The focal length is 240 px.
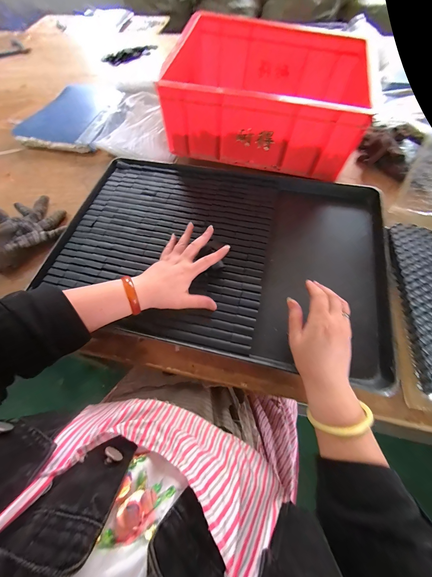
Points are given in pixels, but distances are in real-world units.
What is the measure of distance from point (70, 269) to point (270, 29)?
0.668m

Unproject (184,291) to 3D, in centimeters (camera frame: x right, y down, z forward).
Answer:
(-5.0, 0.5, 38.1)

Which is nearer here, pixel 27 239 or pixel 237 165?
pixel 27 239

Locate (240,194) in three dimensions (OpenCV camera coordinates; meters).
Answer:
(0.052, -0.198, 0.501)

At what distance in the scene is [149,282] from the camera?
0.366 meters

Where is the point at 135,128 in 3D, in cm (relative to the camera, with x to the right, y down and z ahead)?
(-20.0, -39.8, 59.2)

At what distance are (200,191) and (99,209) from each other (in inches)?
8.66

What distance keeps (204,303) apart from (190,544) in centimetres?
26.3

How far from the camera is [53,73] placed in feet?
2.868

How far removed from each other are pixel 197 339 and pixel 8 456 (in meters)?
0.236

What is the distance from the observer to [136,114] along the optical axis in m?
0.605

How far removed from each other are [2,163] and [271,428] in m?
0.905

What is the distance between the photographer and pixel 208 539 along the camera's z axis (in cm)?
16.6

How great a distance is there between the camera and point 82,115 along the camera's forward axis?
2.291 feet

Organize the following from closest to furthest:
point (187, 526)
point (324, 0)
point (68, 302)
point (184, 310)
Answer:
point (187, 526)
point (68, 302)
point (184, 310)
point (324, 0)

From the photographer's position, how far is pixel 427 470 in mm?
1381

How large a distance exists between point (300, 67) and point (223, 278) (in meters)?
0.598

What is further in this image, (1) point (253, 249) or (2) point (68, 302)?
(1) point (253, 249)

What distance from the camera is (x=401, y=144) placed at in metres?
0.529

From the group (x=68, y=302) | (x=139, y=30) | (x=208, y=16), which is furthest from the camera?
(x=139, y=30)

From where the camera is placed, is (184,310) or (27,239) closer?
(184,310)

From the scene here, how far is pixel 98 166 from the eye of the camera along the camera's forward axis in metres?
0.581

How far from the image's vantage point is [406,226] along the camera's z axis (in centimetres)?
43.4
